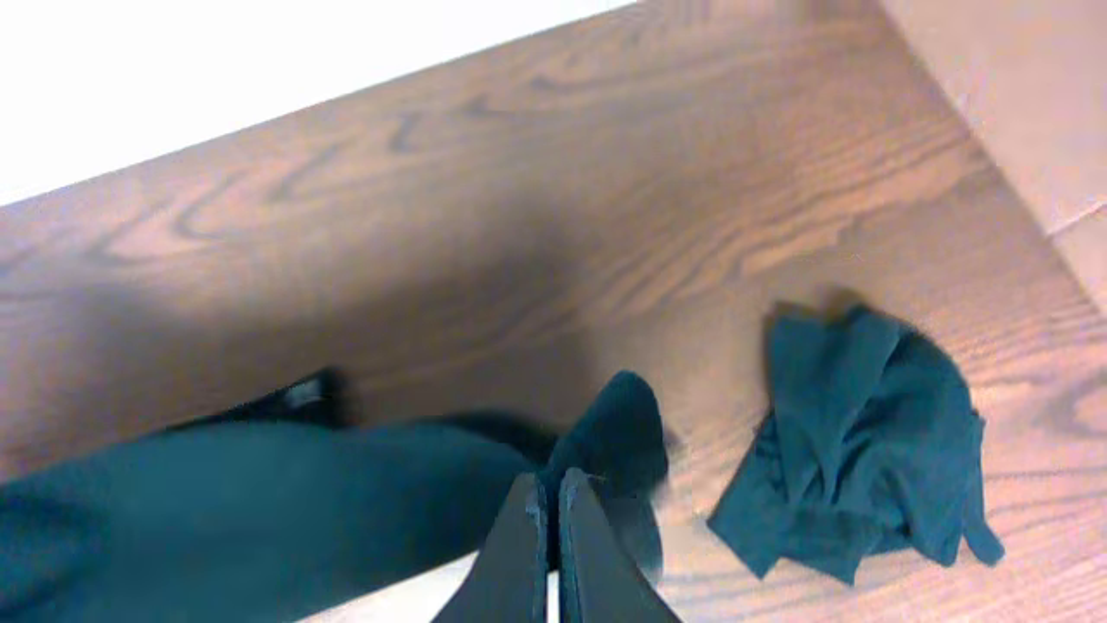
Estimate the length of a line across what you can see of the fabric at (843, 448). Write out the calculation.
Physical size ≈ 18.2 cm
Opposite edges: (827, 325), (859, 562)
Size in the image = √((859 - 827)² + (562 - 325)²) = 239 px
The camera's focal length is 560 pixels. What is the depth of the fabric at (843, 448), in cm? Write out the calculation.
Depth = focal length · physical size / size in the image = 560 · 18.2 / 239 = 42.6 cm
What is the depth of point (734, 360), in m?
0.500
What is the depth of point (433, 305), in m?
0.537
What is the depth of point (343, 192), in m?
0.583
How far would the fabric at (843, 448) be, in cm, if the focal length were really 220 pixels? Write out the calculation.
Depth = focal length · physical size / size in the image = 220 · 18.2 / 239 = 16.8 cm
